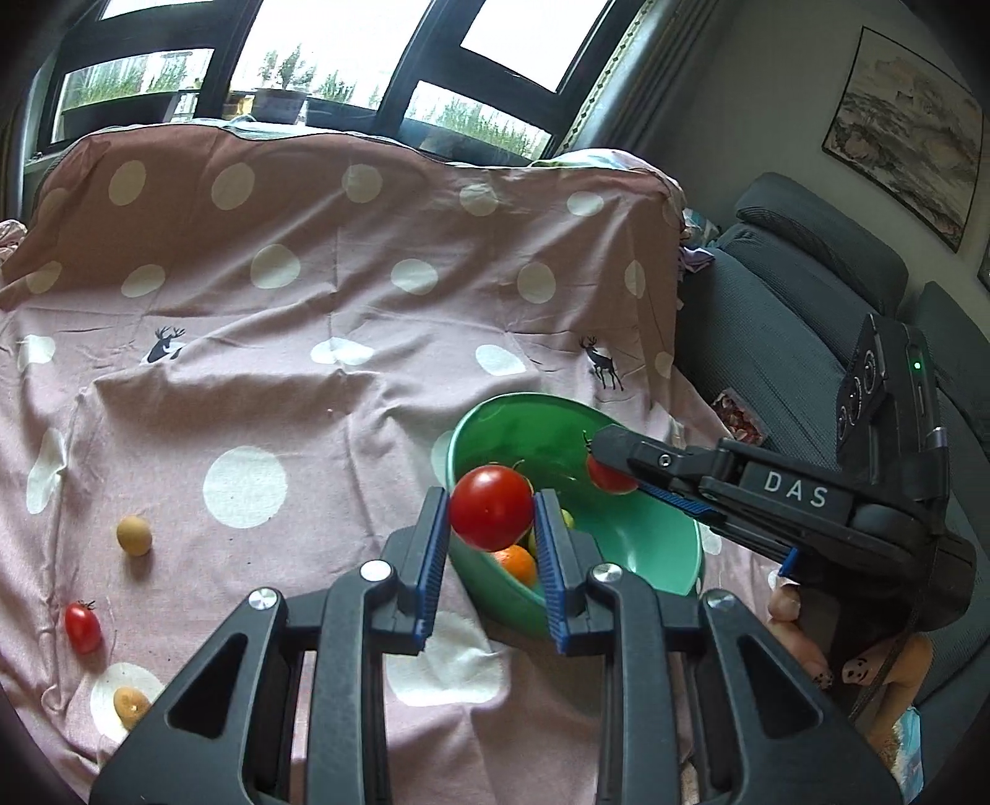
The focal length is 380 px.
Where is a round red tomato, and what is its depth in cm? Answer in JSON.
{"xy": [491, 516], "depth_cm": 11.4}
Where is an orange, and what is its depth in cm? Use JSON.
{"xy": [518, 564], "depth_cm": 23.0}
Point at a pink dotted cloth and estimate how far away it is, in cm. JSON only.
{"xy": [309, 403], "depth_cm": 29.2}
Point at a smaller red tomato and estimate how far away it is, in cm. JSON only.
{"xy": [610, 477], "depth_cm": 16.4}
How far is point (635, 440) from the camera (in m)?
0.151
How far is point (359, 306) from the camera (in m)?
0.443
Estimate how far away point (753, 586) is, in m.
0.360
